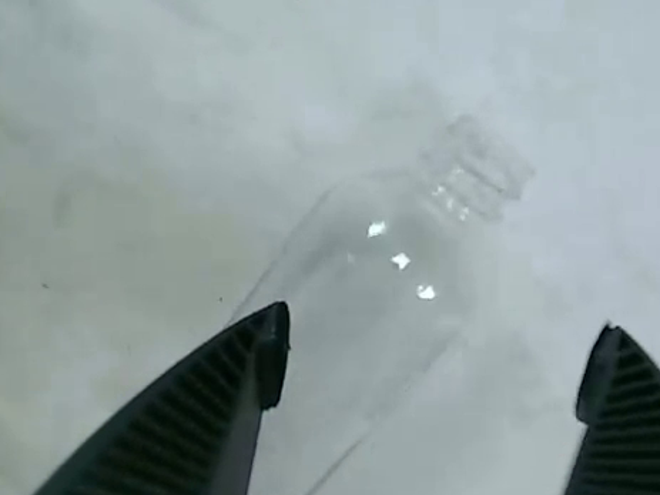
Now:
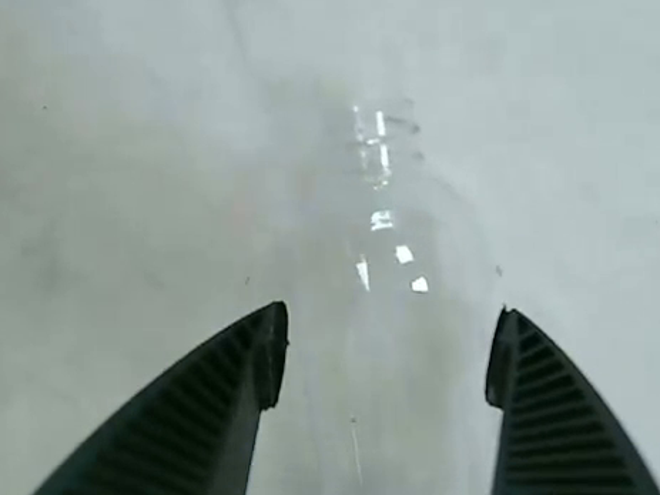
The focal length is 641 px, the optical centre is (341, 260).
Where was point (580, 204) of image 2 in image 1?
out of view
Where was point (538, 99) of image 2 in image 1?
out of view
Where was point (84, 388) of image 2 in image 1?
[130, 163]
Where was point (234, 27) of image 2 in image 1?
out of view
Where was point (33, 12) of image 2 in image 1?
out of view
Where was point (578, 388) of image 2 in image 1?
on the gripper
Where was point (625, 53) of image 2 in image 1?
out of view
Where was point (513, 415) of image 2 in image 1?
on the gripper
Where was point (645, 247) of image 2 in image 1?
out of view
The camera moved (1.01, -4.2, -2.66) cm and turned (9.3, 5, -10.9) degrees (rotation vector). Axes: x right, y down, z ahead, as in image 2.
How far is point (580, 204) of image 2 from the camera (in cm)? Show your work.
Same point in image 1: out of view, so can't triangulate
Depth ≈ 15.7 cm
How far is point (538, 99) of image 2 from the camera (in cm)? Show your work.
Same point in image 1: out of view, so can't triangulate
Depth ≈ 15.2 cm
